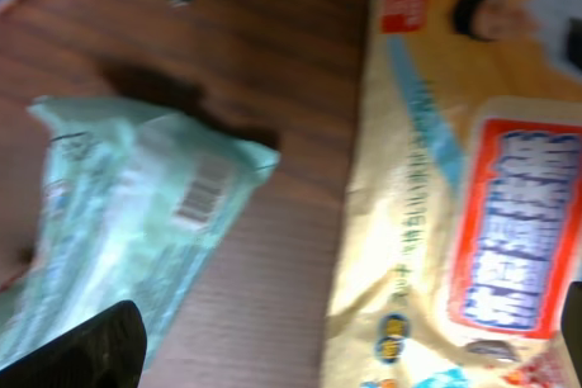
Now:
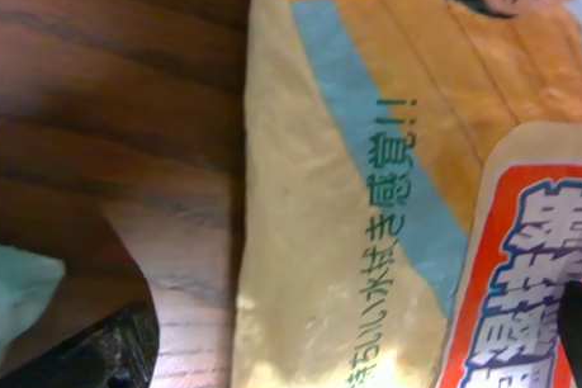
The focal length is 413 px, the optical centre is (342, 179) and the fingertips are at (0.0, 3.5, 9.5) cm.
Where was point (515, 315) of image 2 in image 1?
[514, 220]
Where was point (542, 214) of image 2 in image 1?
[521, 152]
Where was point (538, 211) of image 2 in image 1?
[518, 149]
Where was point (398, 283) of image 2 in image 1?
[433, 177]
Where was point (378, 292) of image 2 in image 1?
[421, 179]
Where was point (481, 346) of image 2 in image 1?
[489, 234]
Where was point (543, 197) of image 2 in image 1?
[519, 141]
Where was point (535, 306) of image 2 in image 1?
[531, 218]
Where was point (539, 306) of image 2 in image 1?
[534, 219]
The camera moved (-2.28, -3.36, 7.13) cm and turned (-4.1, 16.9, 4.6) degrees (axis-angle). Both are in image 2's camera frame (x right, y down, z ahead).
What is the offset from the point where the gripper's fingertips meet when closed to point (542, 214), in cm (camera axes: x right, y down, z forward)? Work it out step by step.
Match in image 1: (521, 152)
Lens distortion: small
Corrected for the turn = (521, 152) rotated by (4.1, -16.9, -4.6) degrees = (387, 117)
Parallax in x = 387 - 542 = -155 px
Pixels from centre = 387 - 342 = 45 px
Depth = (focal length * move right - pixels from centre * move ahead) / parallax = (413 * (-2.28) - 45 * 7.13) / (-155) = (-941.64 - 320.85) / (-155) = -1262.49 / (-155) = 8.1 cm
Right of the camera = (x - centre x) * depth / focal length = (542 - 342) * 8.1 / 413 = 3.9 cm
Down from the camera = (y - centre y) * depth / focal length = (214 - 179) * 8.1 / 413 = 0.7 cm
From the fingertips = (right, down, depth) - fingertips = (3.9, 0.7, 8.1) - (0.0, 3.5, 9.5) = (3.9, -2.8, -1.4) cm
Is that point where the fingertips would close? no
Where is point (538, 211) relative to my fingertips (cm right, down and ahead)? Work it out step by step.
Match in image 1: (518, 149)
Lens distortion: small
Corrected for the turn = (518, 149) rotated by (4.1, -16.9, -4.6) degrees = (384, 114)
Parallax in x = 384 - 538 = -154 px
Pixels from centre = 384 - 342 = 42 px
Depth = (focal length * move right - pixels from centre * move ahead) / parallax = (413 * (-2.28) - 42 * 7.13) / (-154) = (-941.64 - 299.46) / (-154) = -1241.1 / (-154) = 8.1 cm
Right of the camera = (x - centre x) * depth / focal length = (538 - 342) * 8.1 / 413 = 3.8 cm
Down from the camera = (y - centre y) * depth / focal length = (211 - 179) * 8.1 / 413 = 0.6 cm
From the fingertips = (right, down, depth) - fingertips = (3.8, 0.6, 8.1) - (0.0, 3.5, 9.5) = (3.8, -2.9, -1.4) cm
Is that point where the fingertips would close? no
